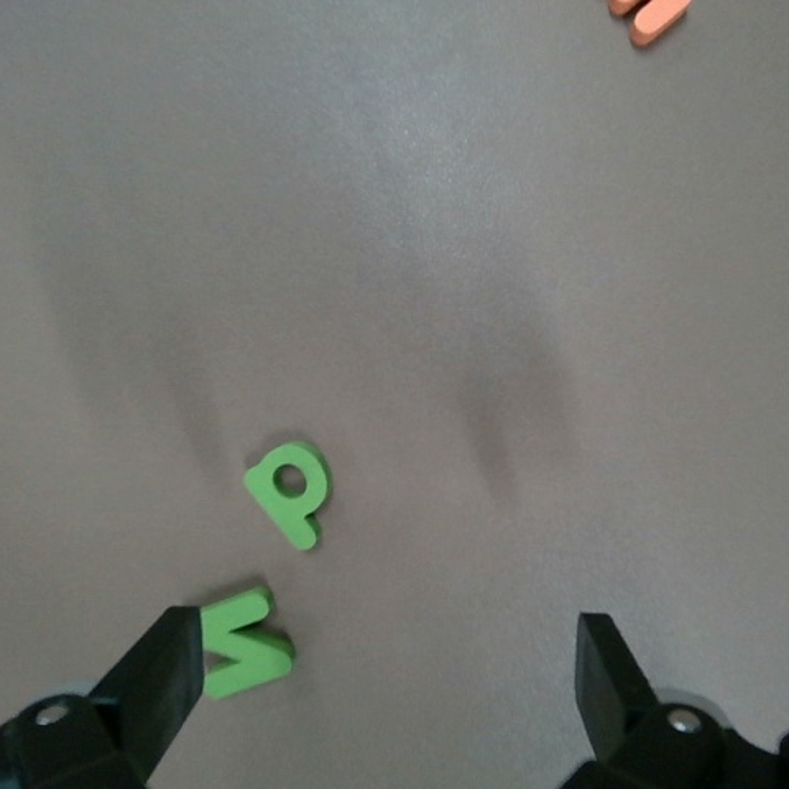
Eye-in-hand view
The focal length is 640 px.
The off-center distance of the green N-shaped letter at [258, 658] from the gripper centerline is 47 mm to the left.
To bring the jaws onto the green N-shaped letter at [258, 658] vertically in the wrist view, the gripper should travel 28 mm down.
